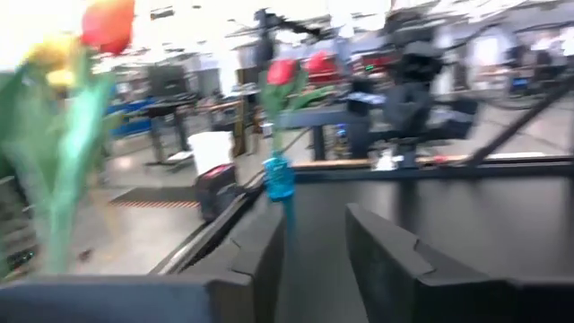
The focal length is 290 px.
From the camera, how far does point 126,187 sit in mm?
3632

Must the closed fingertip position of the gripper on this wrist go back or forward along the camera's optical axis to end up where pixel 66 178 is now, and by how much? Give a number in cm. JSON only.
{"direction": "forward", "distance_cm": 8.0}

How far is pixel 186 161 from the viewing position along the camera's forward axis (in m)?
4.151

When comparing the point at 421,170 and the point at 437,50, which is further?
the point at 421,170

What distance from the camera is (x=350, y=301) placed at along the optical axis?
1.106 feet

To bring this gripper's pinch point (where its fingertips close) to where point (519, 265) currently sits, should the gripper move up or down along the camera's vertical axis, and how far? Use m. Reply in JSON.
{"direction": "down", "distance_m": 0.109}

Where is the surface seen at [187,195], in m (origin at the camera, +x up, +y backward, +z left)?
(-0.334, -3.127, 1.096)

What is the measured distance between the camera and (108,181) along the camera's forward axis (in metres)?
3.955

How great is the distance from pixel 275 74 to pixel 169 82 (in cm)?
369.0

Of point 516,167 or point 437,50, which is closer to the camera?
point 437,50

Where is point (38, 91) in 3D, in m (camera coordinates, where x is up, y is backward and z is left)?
(0.053, -0.207, 0.181)

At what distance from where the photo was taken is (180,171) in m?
4.014

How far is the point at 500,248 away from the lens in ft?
1.311

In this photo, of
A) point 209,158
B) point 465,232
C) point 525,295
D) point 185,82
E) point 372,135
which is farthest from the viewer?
point 185,82

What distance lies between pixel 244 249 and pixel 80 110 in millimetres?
165

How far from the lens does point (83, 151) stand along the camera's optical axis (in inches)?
7.09

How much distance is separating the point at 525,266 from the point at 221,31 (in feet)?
16.633

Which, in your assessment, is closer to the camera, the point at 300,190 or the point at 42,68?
the point at 42,68

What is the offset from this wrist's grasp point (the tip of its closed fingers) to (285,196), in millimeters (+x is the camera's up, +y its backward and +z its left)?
(-55, -564, 19)

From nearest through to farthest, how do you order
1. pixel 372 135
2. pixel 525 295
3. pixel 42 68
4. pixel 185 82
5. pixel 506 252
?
pixel 525 295, pixel 42 68, pixel 506 252, pixel 372 135, pixel 185 82

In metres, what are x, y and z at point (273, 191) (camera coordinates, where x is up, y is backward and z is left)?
(-0.063, -0.670, 0.036)

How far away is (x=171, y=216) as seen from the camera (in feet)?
8.737

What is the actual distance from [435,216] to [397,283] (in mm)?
503

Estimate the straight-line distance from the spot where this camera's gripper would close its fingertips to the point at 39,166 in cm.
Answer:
20.2

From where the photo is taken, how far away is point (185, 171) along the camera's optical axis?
3.991m

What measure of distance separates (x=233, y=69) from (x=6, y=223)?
3.503m

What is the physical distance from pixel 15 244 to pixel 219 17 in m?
3.909
